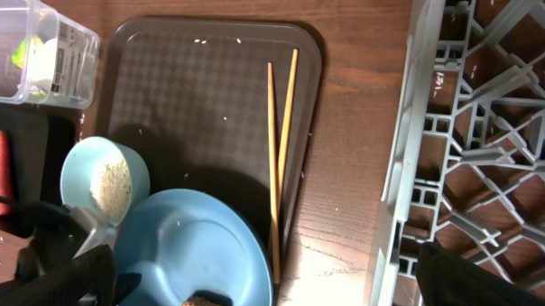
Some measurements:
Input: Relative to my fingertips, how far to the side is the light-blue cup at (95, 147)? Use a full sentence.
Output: Laterally, the light-blue cup at (95, 147) lies away from the gripper tips by 22.4 cm to the left.
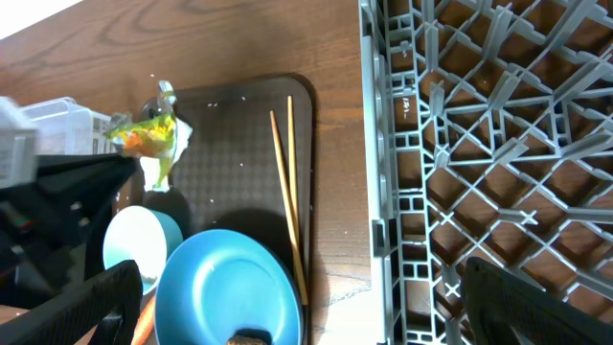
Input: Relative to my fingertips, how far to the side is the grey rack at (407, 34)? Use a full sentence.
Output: Laterally, the grey rack at (407, 34) lies away from the gripper tips by 11.3 cm to the right.
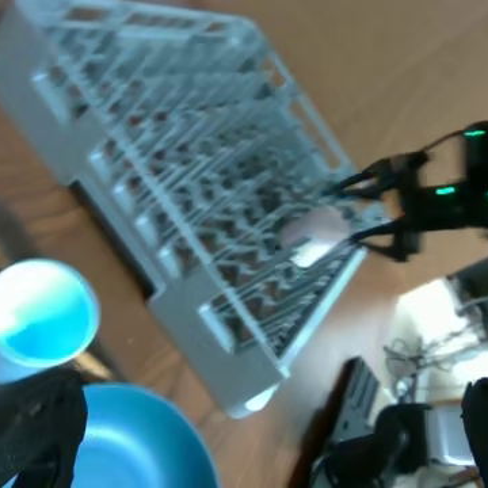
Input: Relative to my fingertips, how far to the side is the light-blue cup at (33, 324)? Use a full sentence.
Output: Laterally, the light-blue cup at (33, 324) lies away from the gripper tips by 19.5 cm to the left.
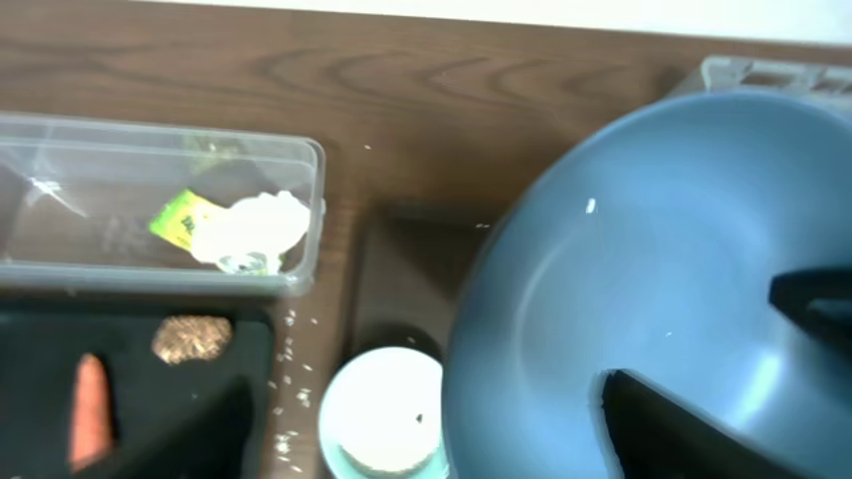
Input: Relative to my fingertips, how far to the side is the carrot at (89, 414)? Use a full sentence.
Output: Laterally, the carrot at (89, 414) lies away from the gripper tips by 27.9 cm to the left.
